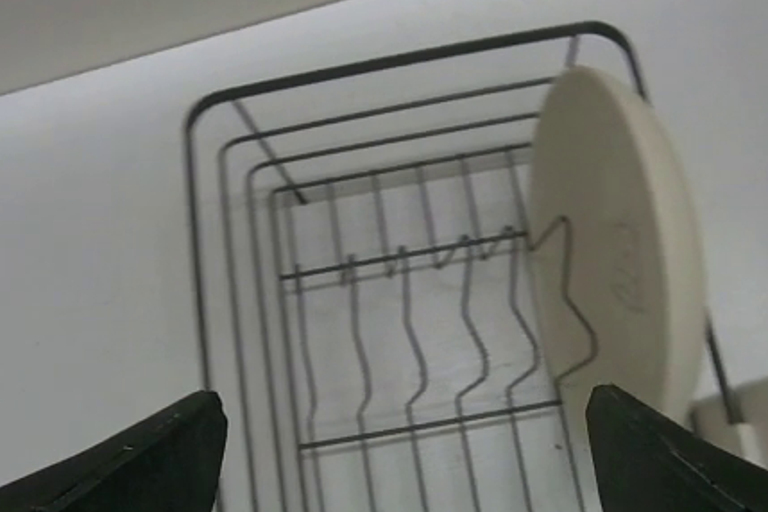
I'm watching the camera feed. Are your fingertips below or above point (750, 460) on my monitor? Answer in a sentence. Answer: In the photo, the fingertips are above point (750, 460).
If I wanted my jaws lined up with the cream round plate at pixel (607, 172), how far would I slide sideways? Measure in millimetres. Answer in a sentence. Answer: To be in line with the cream round plate at pixel (607, 172), the fingertips should slide 82 mm to the right.
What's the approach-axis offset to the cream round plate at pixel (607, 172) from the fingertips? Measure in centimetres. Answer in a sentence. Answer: For the fingertips to be even with the cream round plate at pixel (607, 172), the arm must advance 15.7 cm.
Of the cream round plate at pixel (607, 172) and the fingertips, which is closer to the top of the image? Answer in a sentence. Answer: The cream round plate at pixel (607, 172) is nearer the top of the image than the fingertips.
